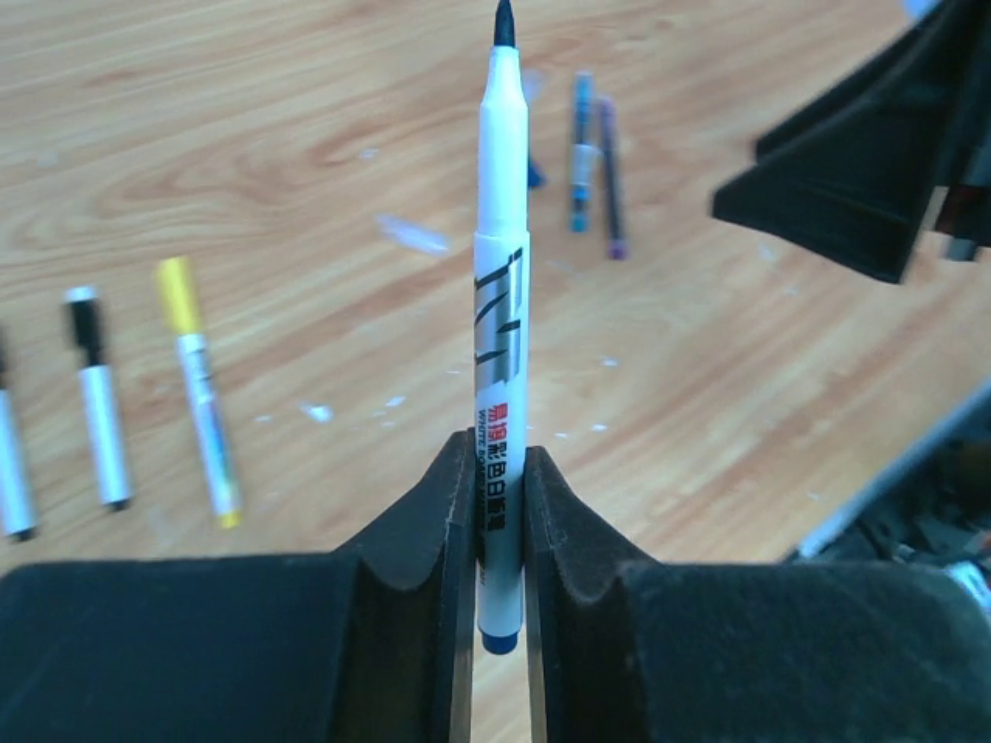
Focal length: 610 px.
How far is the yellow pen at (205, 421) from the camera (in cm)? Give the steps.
True size ≈ 14.1 cm
Edge pixels: (170, 258), (229, 527)
Apparent size = √((229 - 170)² + (527 - 258)²) = 275 px
Distance from the camera = focal length × true size / apparent size = 610 × 14.1 / 275 = 31.3 cm
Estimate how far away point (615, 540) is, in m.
0.085
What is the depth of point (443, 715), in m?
0.076
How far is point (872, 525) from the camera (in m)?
0.415
